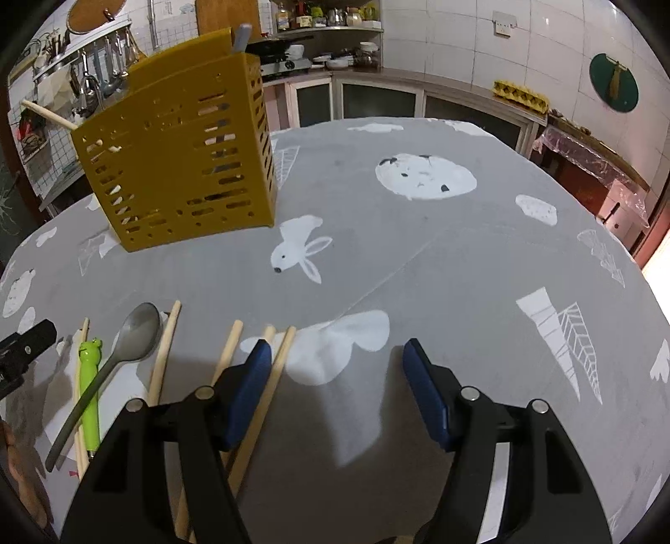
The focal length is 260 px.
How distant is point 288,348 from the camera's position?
4.96 inches

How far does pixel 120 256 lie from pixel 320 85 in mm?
1369

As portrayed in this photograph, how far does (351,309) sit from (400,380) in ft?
0.155

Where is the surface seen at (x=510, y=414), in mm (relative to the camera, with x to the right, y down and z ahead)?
(61, 49, 65)

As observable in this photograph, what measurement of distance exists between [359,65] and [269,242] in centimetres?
181.9

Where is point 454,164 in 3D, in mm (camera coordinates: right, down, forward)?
(136, -126, 254)

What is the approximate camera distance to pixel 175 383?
0.111 metres

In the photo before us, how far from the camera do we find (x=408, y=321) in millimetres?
133

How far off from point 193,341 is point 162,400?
1.59 inches

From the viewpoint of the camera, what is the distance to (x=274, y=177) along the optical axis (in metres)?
0.213

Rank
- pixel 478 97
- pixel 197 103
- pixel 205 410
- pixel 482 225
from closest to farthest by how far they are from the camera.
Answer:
pixel 205 410 → pixel 197 103 → pixel 482 225 → pixel 478 97

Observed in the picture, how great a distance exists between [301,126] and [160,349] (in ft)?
4.496

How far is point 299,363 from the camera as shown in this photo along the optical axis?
121 millimetres

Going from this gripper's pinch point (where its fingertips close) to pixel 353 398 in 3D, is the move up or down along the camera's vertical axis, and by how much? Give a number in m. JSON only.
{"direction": "down", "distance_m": 0.020}

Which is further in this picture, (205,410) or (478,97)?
(478,97)

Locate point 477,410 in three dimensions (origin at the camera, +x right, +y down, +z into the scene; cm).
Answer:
(4.4, 4.3, 6.4)

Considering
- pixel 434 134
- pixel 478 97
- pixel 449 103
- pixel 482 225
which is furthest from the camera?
pixel 449 103

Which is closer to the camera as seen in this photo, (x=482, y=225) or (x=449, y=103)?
(x=482, y=225)

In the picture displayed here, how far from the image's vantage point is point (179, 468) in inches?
3.21

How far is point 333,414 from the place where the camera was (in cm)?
10.4

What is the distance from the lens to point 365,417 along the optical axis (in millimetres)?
102

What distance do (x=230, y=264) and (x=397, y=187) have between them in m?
0.154

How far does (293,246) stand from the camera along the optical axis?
0.569 feet

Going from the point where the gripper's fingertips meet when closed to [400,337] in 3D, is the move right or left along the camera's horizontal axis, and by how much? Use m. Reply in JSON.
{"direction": "right", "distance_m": 0.032}

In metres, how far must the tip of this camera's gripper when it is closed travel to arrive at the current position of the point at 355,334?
0.011

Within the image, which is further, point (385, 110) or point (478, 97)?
point (385, 110)

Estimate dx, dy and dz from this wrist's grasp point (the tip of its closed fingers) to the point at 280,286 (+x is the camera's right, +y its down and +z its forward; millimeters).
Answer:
(-34, -29, 23)
